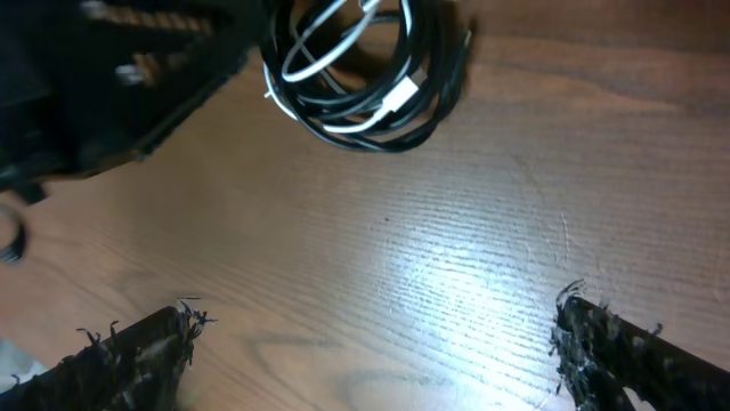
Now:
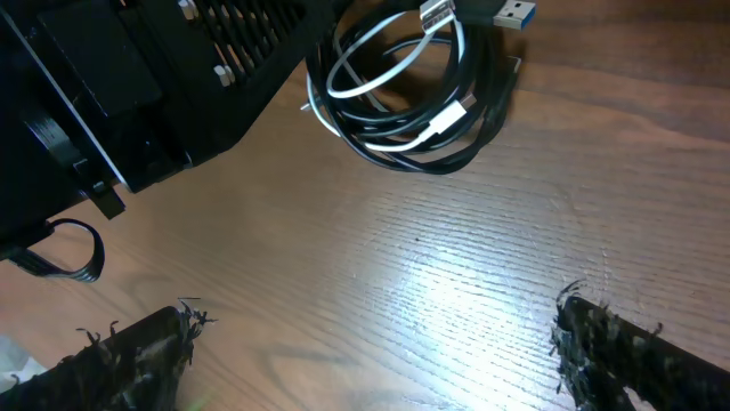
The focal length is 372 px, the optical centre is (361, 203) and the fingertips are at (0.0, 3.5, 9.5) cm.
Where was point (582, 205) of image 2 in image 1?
[540, 175]
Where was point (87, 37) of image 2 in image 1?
out of view
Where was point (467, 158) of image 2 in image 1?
[424, 134]
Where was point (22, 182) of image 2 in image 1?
out of view
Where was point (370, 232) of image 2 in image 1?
[341, 215]
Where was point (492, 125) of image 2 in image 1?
[447, 100]
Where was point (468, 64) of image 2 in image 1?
[416, 40]
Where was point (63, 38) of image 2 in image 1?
out of view
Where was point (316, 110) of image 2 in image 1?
[274, 95]
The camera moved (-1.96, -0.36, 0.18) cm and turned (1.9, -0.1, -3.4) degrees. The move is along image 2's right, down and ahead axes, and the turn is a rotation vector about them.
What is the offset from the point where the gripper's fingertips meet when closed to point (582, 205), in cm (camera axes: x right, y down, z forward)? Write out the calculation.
Match in image 1: (540, 175)
Lens distortion: small
Corrected for the turn = (540, 175) rotated by (-1.9, 0.1, 3.4) degrees = (542, 198)
Shift in x = 542 − 582 = -40 px
Pixels from centre = 542 − 361 = 181 px
Depth = (focal length × move right − pixels from centre × move ahead) ÷ shift = (372 × (-1.96) − 181 × 0.18) ÷ (-40) = (-729.12 − 32.58) ÷ (-40) = -761.7 ÷ (-40) = 19.0 cm
Right of the camera = (x − centre x) × depth ÷ focal length = (582 − 361) × 19.0 ÷ 372 = 11.3 cm
Down from the camera = (y − centre y) × depth ÷ focal length = (205 − 203) × 19.0 ÷ 372 = 0.1 cm
Offset = (right, down, depth) − fingertips = (11.3, 0.1, 19.0) − (0.0, 3.5, 9.5) = (11.3, -3.4, 9.5) cm
If I closed now, would that point be between the fingertips? no
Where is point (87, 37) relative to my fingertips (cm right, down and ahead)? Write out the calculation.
Match in image 1: out of view, so can't triangulate
Depth ≈ 8.8 cm
Right of the camera ≈ -6.6 cm
Down from the camera ≈ -4.0 cm
Offset = (right, down, depth) − fingertips = (-6.6, -4.0, 8.8) − (0.0, 3.5, 9.5) = (-6.6, -7.5, -0.7) cm
If I closed now, would that point be between the fingertips? no
